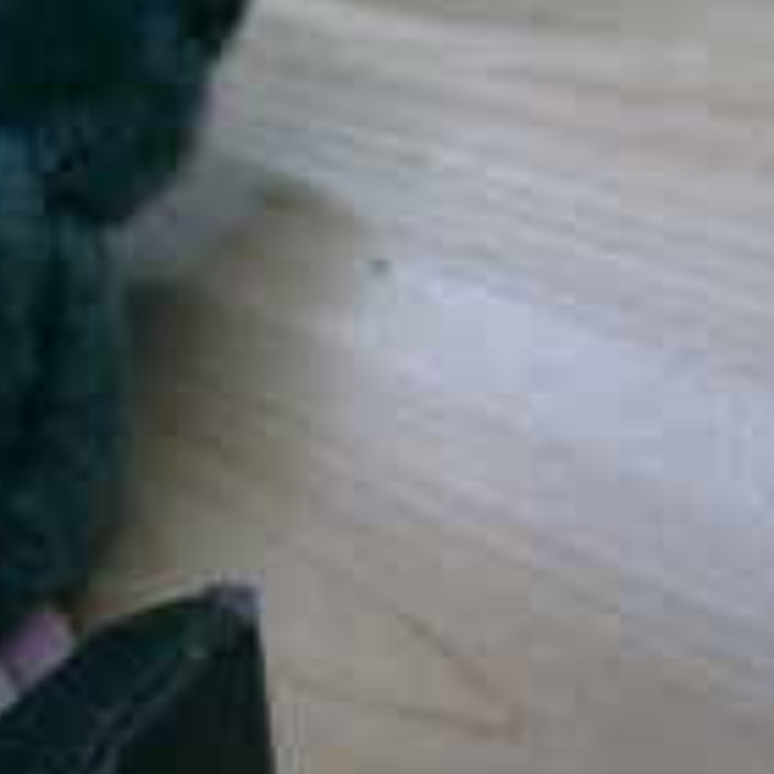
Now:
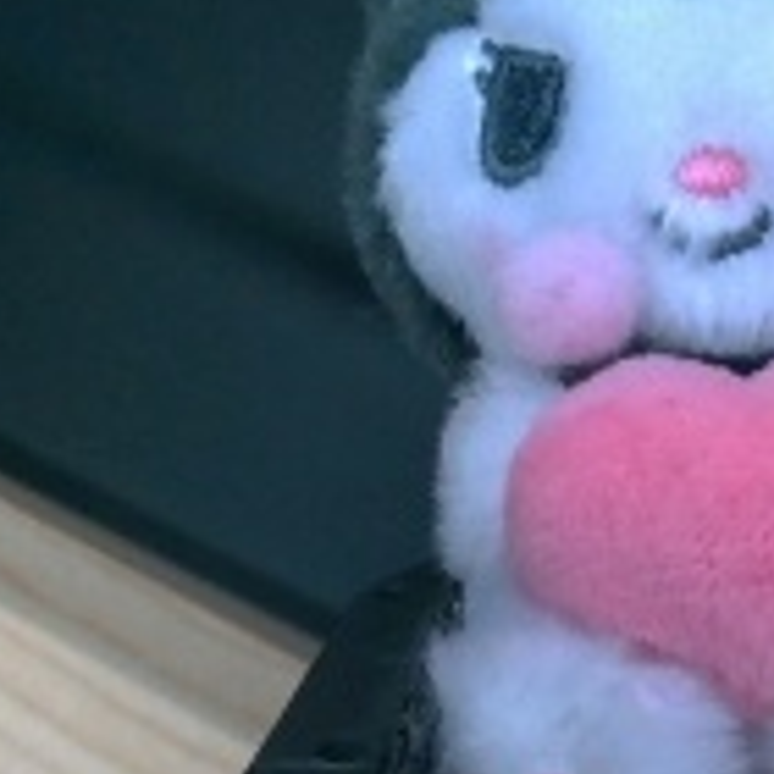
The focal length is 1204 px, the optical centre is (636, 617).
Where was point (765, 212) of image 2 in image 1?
moved
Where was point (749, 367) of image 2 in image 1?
moved
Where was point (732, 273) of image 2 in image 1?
moved
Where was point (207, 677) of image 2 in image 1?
out of view
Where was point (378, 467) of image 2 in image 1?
out of view
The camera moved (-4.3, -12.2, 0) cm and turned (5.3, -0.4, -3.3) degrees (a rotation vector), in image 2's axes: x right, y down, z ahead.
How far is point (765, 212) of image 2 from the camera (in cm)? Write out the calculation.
In image 1: it moved, so can't triangulate
Estimated depth ≈ 7.3 cm
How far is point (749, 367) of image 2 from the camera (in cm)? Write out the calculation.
In image 1: it moved, so can't triangulate
Estimated depth ≈ 7.6 cm
